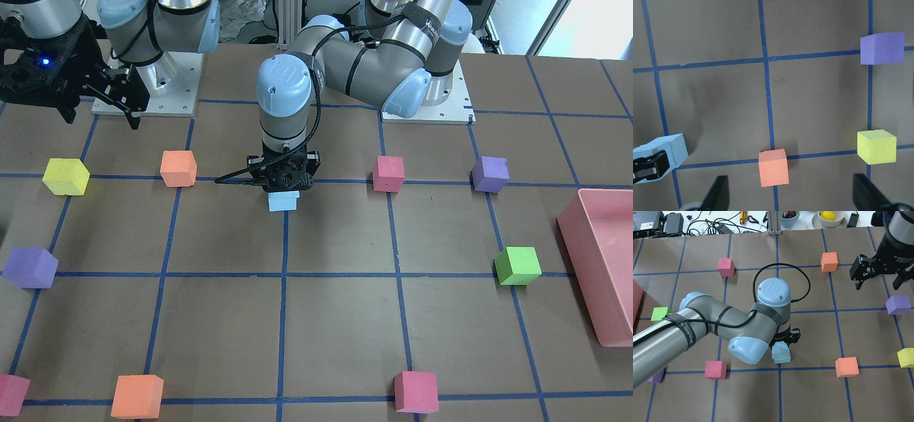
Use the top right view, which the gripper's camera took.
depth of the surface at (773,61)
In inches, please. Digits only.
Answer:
18.0
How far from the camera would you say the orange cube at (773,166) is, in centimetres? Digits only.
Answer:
43.8
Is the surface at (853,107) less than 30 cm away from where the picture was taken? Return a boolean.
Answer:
False
